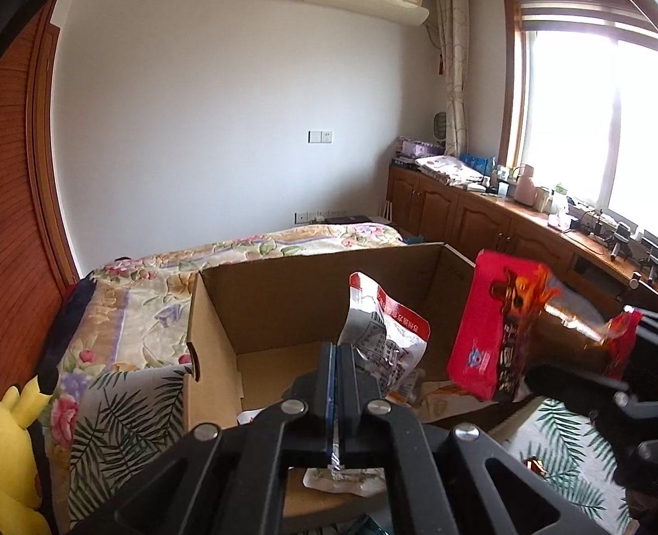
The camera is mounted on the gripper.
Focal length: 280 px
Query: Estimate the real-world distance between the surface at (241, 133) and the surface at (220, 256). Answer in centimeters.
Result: 98
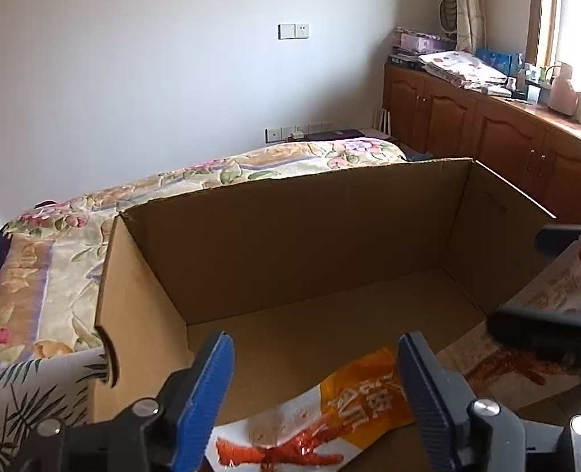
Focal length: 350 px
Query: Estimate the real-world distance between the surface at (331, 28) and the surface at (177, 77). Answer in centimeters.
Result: 87
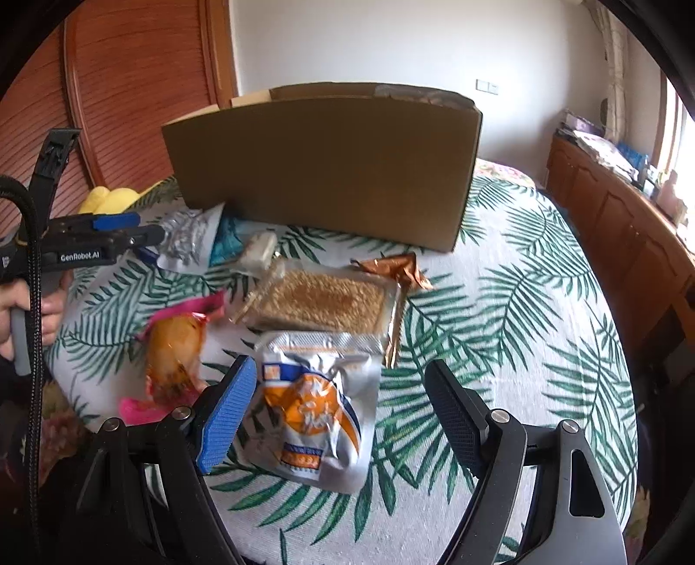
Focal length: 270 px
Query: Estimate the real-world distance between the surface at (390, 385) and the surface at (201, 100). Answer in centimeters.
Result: 132
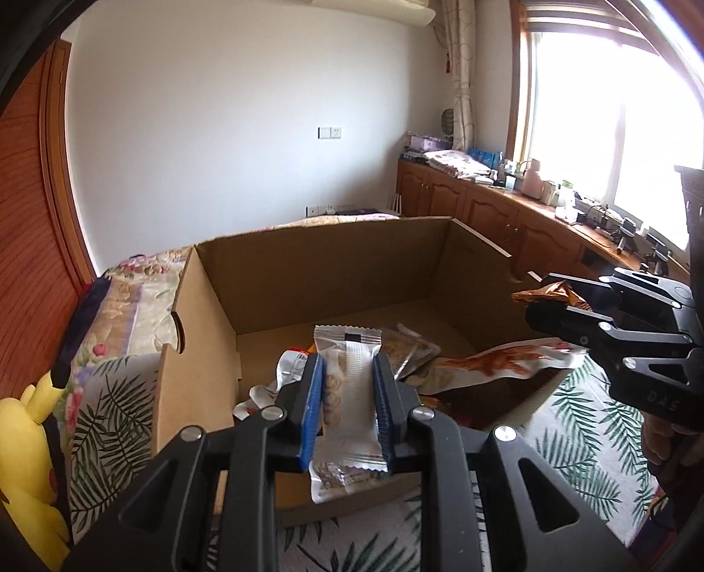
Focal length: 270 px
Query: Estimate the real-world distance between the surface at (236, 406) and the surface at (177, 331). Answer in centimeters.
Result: 9
